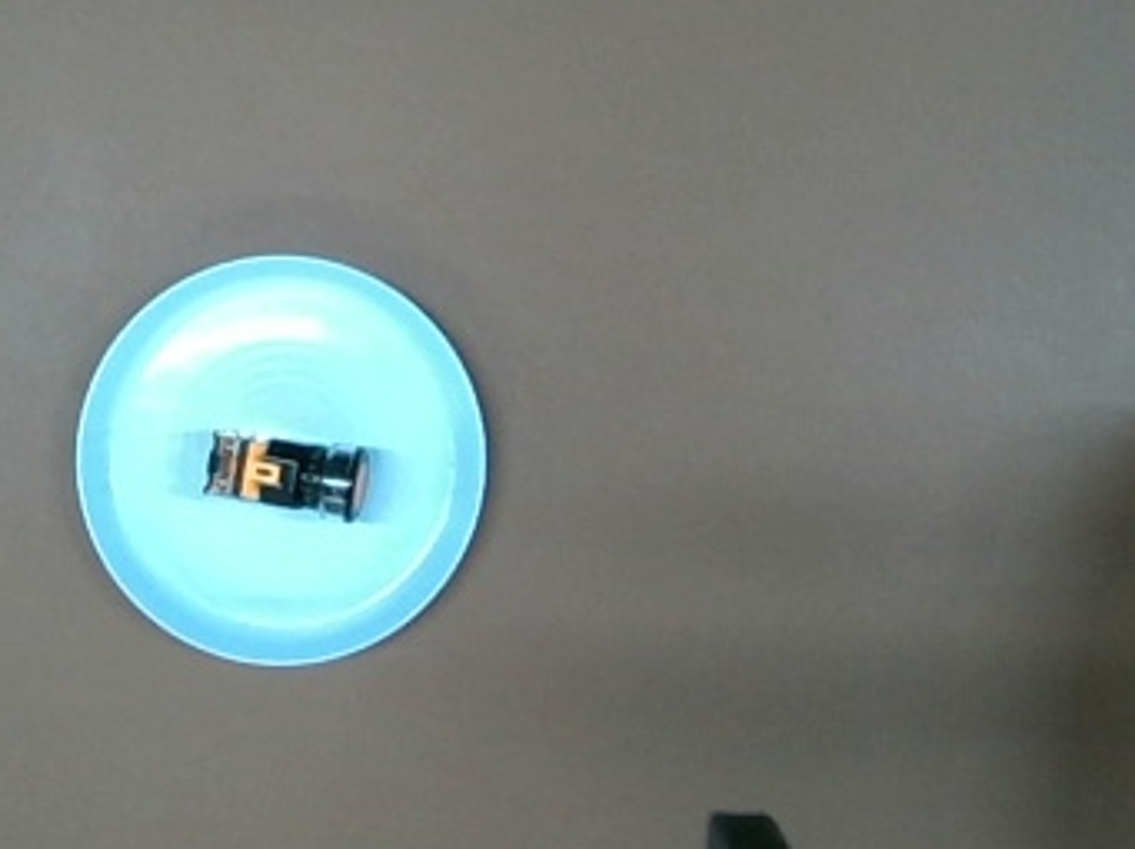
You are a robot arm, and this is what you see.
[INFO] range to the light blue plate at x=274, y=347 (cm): 59.9
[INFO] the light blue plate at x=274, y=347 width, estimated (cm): 18.6
